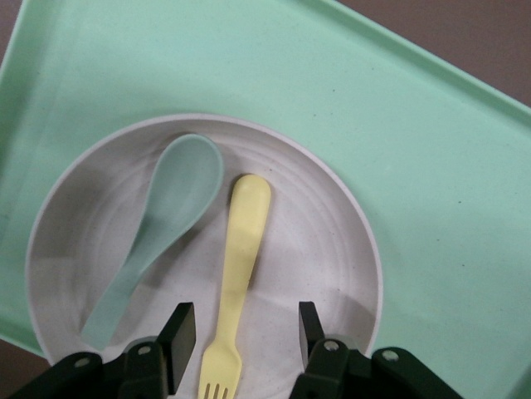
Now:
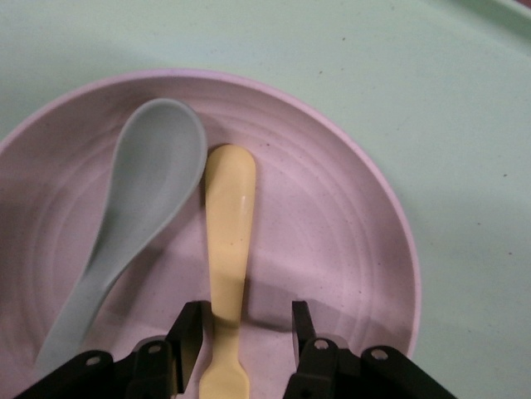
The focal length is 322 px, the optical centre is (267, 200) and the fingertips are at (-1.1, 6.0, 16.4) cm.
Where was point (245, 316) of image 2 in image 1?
[246, 304]
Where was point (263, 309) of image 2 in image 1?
[261, 299]
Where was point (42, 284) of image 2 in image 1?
[89, 269]
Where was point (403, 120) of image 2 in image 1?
[378, 155]
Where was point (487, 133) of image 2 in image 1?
[445, 168]
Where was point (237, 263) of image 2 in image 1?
[246, 264]
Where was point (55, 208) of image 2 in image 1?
[103, 210]
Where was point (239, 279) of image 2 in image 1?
[245, 277]
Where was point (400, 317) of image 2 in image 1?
[367, 310]
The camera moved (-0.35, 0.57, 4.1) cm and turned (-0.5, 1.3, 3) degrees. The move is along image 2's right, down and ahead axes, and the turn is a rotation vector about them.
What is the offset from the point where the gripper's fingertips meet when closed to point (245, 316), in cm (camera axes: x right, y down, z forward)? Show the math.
In image 1: (246, 304)
Lens distortion: small
With the camera's turn undone = (246, 304) rotated by (0.5, -1.3, -3) degrees = (244, 302)
Parallax in y = 302 - 316 = -14 px
Pixels from centre = 302 - 200 = 102 px
Depth = (focal length * move down - pixels from centre * move ahead) / parallax = (322 * 0.57 - 102 * 4.1) / (-14) = (183.54 - 418.2) / (-14) = -234.66 / (-14) = 16.8 cm
Right of the camera = (x - centre x) * depth / focal length = (245 - 267) * 16.8 / 322 = -1.1 cm
Down from the camera = (y - centre y) * depth / focal length = (316 - 200) * 16.8 / 322 = 6.1 cm
Offset = (right, down, depth) - fingertips = (-1.1, 6.1, 16.8) - (-1.1, 6.0, 16.4) = (0.0, 0.1, 0.4) cm
If I closed now, would that point be between the fingertips? yes
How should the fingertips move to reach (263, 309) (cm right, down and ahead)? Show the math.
In image 1: (261, 299)
Lens distortion: small
With the camera's turn undone = (261, 299) rotated by (0.5, -1.3, -3) degrees = (259, 296)
Parallax in y = 296 - 309 = -13 px
Pixels from centre = 296 - 200 = 96 px
Depth = (focal length * move down - pixels from centre * move ahead) / parallax = (322 * 0.57 - 96 * 4.1) / (-13) = (183.54 - 393.6) / (-13) = -210.06 / (-13) = 16.2 cm
Right of the camera = (x - centre x) * depth / focal length = (263 - 267) * 16.2 / 322 = -0.2 cm
Down from the camera = (y - centre y) * depth / focal length = (309 - 200) * 16.2 / 322 = 5.5 cm
Offset = (right, down, depth) - fingertips = (-0.2, 5.5, 16.2) - (-1.1, 6.0, 16.4) = (0.9, -0.5, -0.2) cm
If I closed now, would that point be between the fingertips? yes
